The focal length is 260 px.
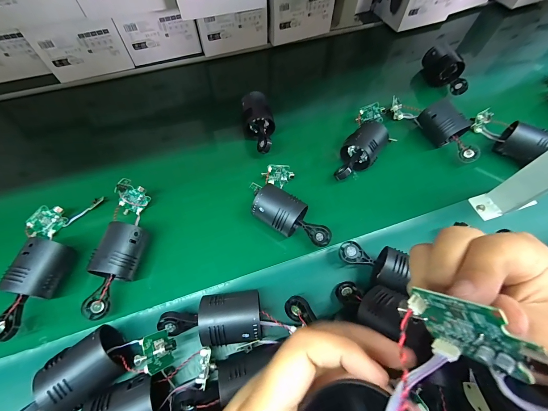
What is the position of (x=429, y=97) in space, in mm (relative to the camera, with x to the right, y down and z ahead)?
(336, -234, 551)

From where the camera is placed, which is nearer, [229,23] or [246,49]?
[229,23]

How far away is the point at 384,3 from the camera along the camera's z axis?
2.019 feet

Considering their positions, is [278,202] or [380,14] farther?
[380,14]

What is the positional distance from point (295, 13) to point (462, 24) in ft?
1.674

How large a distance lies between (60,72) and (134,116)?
0.167 meters

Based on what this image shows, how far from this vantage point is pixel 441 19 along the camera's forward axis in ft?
2.060

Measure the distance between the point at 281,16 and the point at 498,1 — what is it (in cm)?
60.1

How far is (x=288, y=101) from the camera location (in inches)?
28.04

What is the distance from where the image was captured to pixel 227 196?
77.6cm

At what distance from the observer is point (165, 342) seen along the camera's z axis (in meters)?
0.270

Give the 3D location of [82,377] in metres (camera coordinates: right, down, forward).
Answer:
(-0.184, 0.165, 0.245)

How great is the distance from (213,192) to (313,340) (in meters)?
0.686

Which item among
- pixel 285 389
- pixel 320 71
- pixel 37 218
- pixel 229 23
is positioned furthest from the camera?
pixel 320 71

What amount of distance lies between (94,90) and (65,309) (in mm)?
478

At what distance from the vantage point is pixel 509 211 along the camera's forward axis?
0.386m

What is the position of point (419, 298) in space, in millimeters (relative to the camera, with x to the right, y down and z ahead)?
(63, 40, 111)

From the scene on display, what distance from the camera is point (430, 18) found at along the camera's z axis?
0.616 m

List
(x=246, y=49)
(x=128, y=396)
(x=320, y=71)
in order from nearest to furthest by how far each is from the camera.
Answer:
(x=128, y=396), (x=246, y=49), (x=320, y=71)

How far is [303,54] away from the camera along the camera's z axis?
0.651m

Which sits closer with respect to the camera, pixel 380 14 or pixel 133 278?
pixel 133 278

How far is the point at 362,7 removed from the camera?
25.13 inches

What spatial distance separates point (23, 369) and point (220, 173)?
1.844 feet
